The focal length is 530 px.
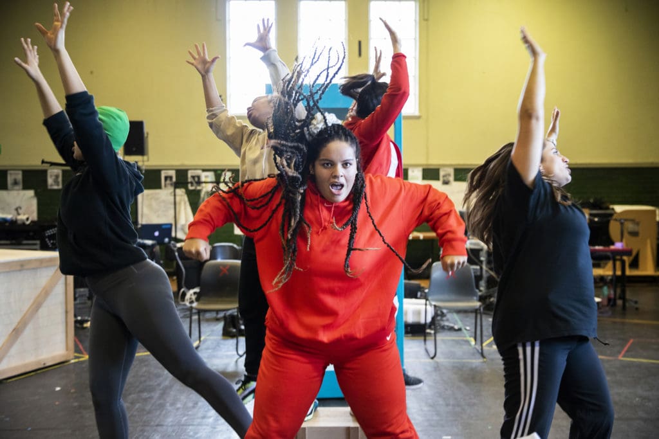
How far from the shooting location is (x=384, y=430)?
1.78 metres

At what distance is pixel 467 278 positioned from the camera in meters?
5.47

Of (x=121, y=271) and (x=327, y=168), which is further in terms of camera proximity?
(x=121, y=271)

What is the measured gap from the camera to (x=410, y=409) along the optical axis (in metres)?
3.68

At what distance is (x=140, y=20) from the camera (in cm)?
1075

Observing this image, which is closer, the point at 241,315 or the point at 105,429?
the point at 105,429

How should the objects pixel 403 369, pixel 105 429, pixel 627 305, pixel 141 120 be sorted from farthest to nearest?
pixel 141 120 > pixel 627 305 > pixel 403 369 > pixel 105 429

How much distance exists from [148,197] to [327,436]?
9150mm

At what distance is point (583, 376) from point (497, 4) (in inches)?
413

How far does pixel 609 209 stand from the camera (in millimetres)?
8820

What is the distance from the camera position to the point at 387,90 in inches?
88.6

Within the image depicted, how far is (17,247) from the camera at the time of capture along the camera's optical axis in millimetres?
8867

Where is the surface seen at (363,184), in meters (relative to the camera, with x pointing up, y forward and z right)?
(0.13, 1.91, 0.12)

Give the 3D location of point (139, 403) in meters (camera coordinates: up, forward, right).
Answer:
(-1.31, 3.77, -1.35)

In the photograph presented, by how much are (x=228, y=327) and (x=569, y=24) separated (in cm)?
925

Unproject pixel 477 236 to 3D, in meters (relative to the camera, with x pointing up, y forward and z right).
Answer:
(-0.07, 2.18, 0.61)

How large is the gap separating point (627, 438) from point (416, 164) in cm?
794

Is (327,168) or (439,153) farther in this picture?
(439,153)

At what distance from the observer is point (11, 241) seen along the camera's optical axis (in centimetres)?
892

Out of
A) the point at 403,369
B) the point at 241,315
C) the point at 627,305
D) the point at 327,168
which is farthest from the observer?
the point at 627,305

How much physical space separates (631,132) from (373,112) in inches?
408

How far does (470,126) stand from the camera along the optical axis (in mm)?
10719

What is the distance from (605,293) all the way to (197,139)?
7.79m
